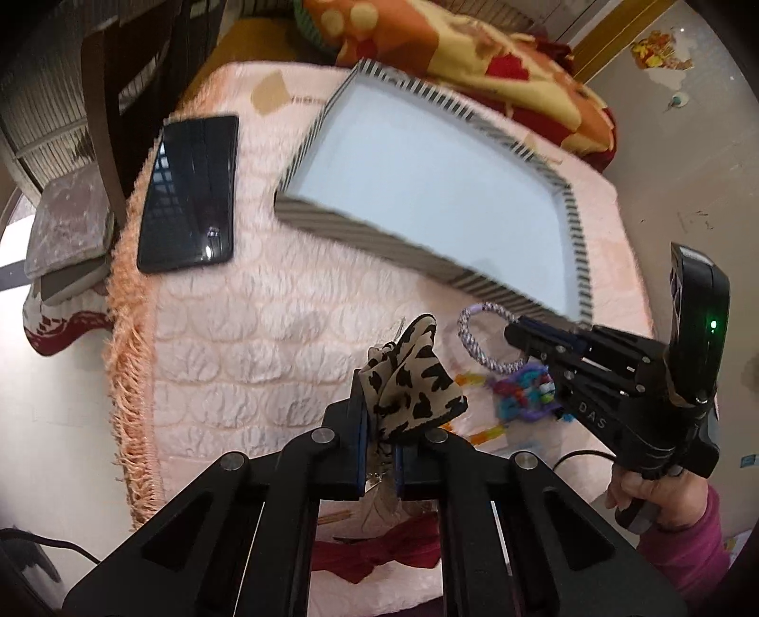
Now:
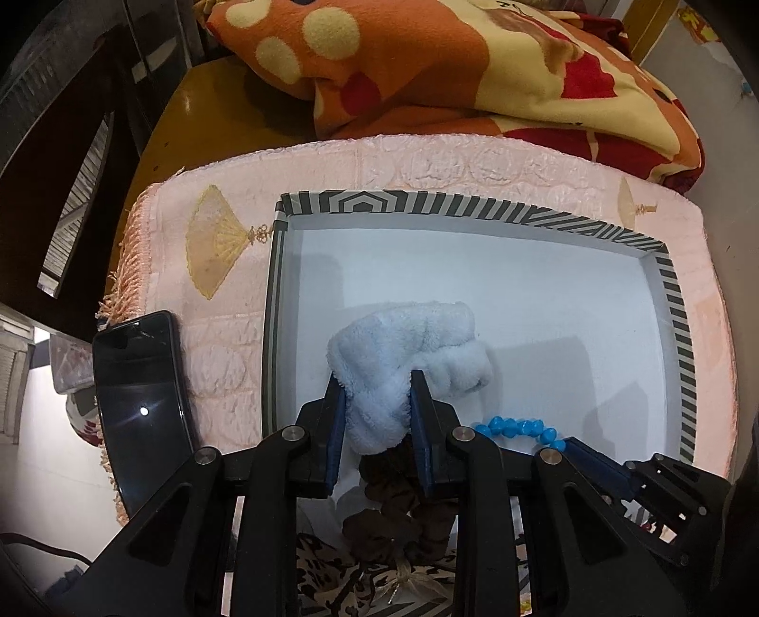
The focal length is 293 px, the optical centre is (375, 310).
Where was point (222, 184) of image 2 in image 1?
[283, 71]
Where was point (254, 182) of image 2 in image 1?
[300, 75]
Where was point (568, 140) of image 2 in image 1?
[488, 103]
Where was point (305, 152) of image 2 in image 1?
[330, 69]
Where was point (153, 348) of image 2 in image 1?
[221, 128]
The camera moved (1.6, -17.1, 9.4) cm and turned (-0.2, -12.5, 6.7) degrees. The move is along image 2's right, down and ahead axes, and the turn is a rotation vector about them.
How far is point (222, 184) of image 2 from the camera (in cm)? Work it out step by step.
In image 1: (283, 71)
Lens distortion: too large to triangulate
Estimated depth ≈ 15.3 cm
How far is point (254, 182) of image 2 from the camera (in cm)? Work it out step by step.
In image 1: (300, 75)
Lens distortion: too large to triangulate
Estimated depth ≈ 15.8 cm
